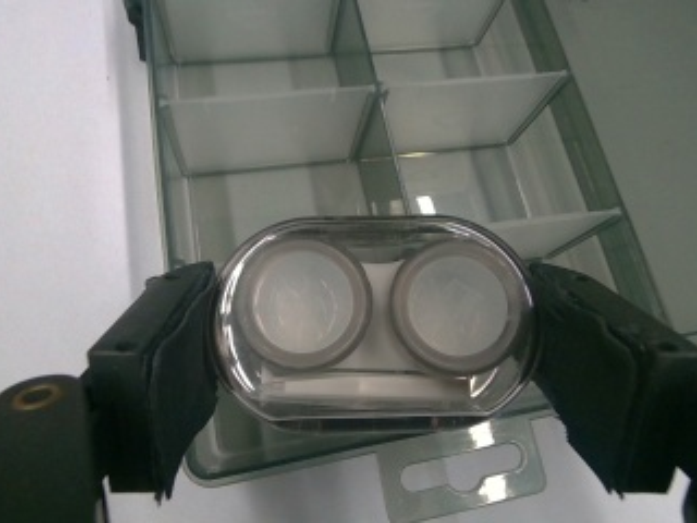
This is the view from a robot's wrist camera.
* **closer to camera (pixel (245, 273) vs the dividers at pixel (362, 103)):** pixel (245, 273)
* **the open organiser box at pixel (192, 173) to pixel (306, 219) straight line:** 4 inches
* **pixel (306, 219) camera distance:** 3 inches
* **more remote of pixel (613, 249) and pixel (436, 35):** pixel (436, 35)
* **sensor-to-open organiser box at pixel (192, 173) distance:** 6 inches
